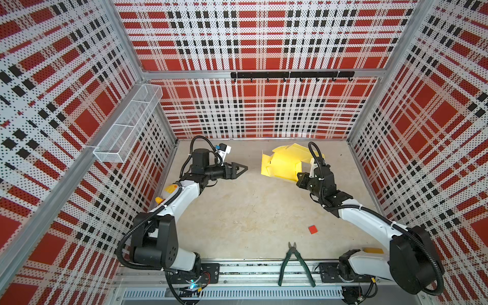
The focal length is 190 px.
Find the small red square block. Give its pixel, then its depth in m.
(313, 229), 0.868 m
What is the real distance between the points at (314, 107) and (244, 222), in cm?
76.0
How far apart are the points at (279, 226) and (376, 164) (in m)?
0.63
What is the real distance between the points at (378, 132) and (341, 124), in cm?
23.1
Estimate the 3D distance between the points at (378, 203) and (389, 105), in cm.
51.3
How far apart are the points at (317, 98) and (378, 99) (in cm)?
31.3
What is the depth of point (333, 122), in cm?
118.1
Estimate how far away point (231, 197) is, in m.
0.97
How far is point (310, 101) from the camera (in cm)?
107.0
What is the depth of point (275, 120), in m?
1.18
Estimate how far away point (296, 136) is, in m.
1.28
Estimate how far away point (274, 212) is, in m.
0.92
